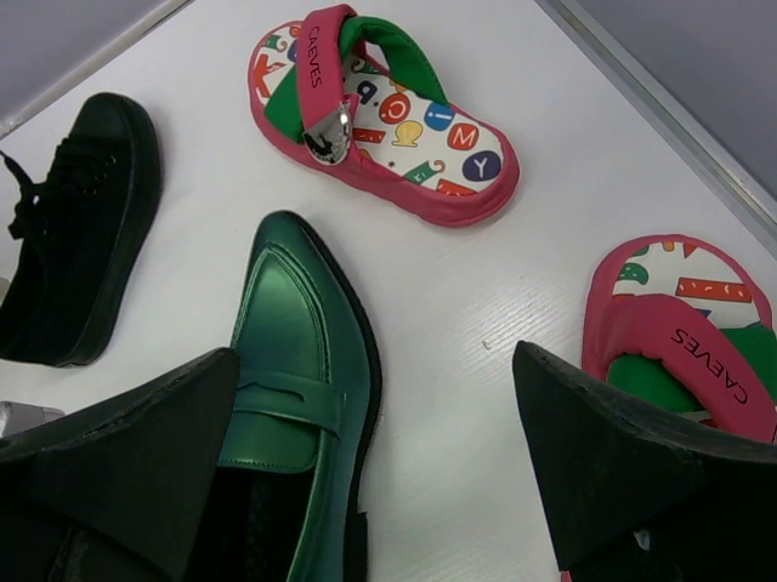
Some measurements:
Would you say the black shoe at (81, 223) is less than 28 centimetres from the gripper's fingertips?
No.
